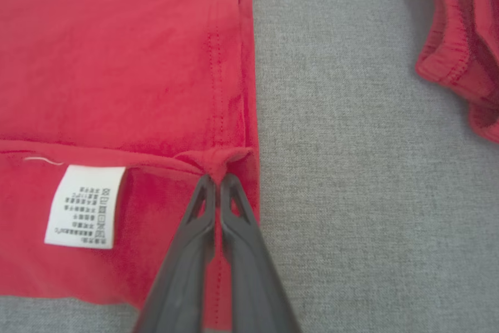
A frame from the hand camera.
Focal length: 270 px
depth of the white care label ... 0.10 m.
